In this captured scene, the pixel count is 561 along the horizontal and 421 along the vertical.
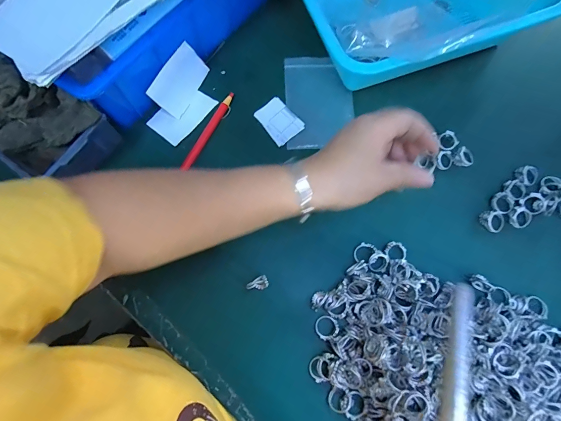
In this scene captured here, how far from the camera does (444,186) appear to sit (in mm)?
355

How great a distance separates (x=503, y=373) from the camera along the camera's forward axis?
0.903 ft

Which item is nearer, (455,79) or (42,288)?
(42,288)

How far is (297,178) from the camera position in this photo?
25.9 centimetres

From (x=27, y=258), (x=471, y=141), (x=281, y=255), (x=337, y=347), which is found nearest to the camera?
(x=27, y=258)

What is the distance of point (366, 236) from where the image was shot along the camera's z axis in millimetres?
338

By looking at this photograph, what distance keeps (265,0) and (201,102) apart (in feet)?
0.537

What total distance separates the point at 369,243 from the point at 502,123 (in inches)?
8.84

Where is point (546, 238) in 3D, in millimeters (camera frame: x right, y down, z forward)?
(283, 30, 343)

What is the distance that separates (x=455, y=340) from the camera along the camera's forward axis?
21.5cm

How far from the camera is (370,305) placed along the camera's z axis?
304 millimetres

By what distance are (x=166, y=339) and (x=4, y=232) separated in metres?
0.191

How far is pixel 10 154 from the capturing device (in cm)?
32.1

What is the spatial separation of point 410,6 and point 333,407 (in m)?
0.471

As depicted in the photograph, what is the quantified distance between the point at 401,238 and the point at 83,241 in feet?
0.938

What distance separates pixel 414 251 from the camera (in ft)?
1.101

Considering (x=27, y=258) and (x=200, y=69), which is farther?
(x=200, y=69)

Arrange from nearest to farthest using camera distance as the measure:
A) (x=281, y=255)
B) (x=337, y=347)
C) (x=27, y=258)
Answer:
(x=27, y=258), (x=337, y=347), (x=281, y=255)

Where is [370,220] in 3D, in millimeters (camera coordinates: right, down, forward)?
(94, 11, 340)

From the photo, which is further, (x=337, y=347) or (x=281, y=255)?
(x=281, y=255)

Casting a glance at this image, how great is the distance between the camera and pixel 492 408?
27.3 centimetres

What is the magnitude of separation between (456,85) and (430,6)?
11.1 cm

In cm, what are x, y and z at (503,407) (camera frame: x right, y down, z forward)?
(18.7, 16.5, 27.2)
